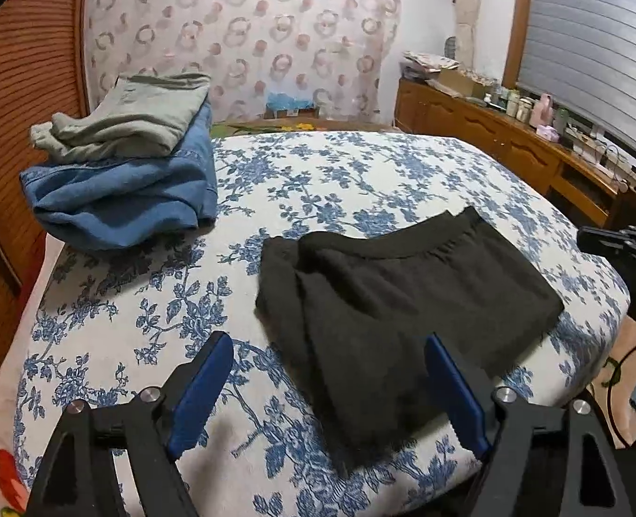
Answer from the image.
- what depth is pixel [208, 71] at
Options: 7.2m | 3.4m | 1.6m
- 1.6m
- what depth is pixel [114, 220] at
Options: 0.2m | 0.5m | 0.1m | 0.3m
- 0.2m
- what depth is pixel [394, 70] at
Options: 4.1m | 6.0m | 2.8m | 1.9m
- 1.9m
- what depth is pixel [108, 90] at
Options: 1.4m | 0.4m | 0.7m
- 1.4m
